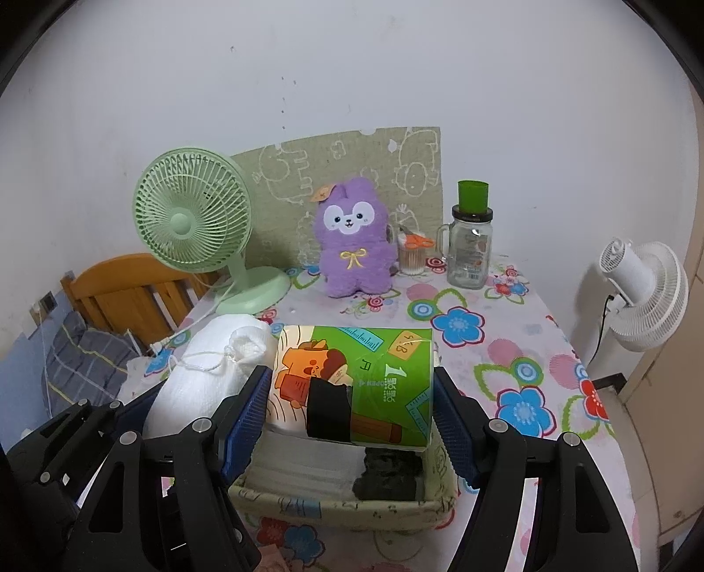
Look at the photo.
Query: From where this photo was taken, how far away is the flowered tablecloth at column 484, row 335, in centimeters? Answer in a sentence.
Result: From where the picture was taken, the flowered tablecloth at column 484, row 335 is about 35.9 centimeters away.
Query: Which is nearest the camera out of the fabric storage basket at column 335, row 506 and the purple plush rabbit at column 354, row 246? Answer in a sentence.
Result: Between the fabric storage basket at column 335, row 506 and the purple plush rabbit at column 354, row 246, the one that comes first in depth is the fabric storage basket.
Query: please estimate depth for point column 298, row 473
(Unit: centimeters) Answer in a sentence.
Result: Looking through the camera, point column 298, row 473 is about 22.8 centimeters away.
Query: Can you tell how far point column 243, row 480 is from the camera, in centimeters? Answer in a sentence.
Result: The estimated depth of point column 243, row 480 from the camera is 21.5 centimeters.
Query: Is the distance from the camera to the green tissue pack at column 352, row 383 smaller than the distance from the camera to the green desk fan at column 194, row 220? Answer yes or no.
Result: yes
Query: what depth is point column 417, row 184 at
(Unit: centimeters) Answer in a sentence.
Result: Looking through the camera, point column 417, row 184 is about 49.3 centimeters away.
